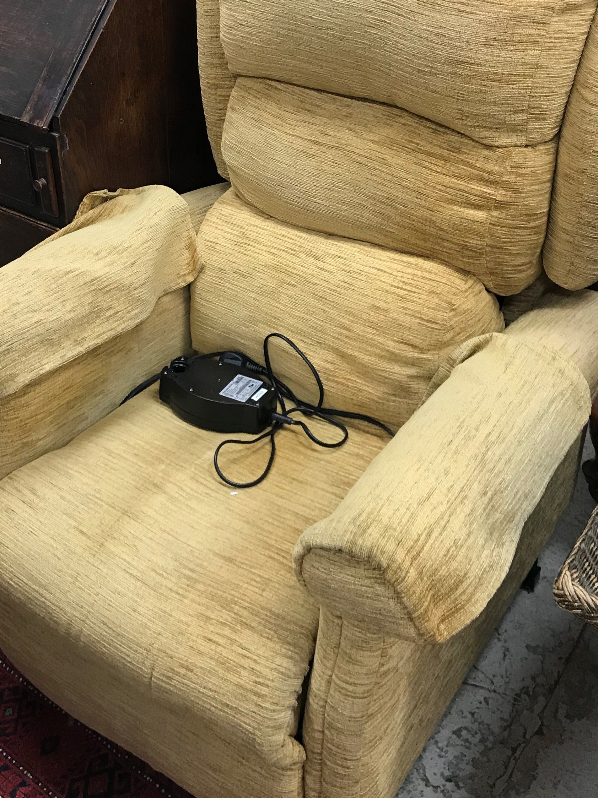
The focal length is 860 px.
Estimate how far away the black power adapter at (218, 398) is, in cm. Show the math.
Endpoints: (159, 393), (275, 393)
Actual size ≈ 16.5 cm
Size in the image = 275 - 159 = 116 px
Depth = focal length · actual size / size in the image = 860 · 16.5 / 116 = 122.3 cm
